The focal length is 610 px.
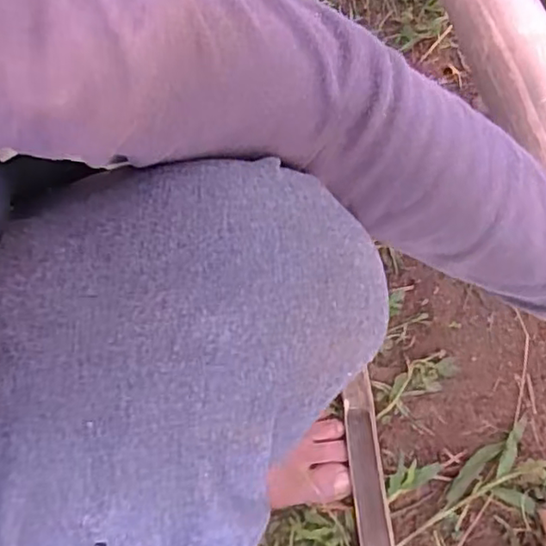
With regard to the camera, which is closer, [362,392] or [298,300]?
[298,300]

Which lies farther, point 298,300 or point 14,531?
point 14,531

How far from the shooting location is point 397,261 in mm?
638

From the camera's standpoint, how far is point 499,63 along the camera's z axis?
0.492m

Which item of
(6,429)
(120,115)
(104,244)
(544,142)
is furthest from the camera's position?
(544,142)

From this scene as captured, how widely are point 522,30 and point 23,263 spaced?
436 millimetres

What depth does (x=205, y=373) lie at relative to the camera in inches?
8.71

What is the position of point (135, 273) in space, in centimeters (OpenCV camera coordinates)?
(-4.6, -0.1, 22.6)

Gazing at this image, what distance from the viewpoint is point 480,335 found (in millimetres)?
600

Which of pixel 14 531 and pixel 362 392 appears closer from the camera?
pixel 14 531

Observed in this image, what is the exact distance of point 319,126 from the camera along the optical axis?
26.3 cm

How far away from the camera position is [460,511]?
21.62 inches

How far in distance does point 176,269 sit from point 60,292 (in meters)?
0.052

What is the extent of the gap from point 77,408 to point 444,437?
16.44 inches

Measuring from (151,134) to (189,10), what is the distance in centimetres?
4.5

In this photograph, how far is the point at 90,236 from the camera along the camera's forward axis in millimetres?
242

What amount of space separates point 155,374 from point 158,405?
0.014m

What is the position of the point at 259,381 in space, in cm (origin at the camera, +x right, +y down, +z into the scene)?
(-0.3, 3.7, 22.2)

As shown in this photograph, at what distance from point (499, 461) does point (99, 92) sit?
49.7cm

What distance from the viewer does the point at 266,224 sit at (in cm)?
22.5

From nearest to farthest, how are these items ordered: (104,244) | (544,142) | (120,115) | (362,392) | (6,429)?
(120,115) < (104,244) < (6,429) < (544,142) < (362,392)

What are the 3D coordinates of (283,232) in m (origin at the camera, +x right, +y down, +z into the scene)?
(0.005, -0.016, 0.227)

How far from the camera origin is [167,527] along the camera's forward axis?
0.920 feet
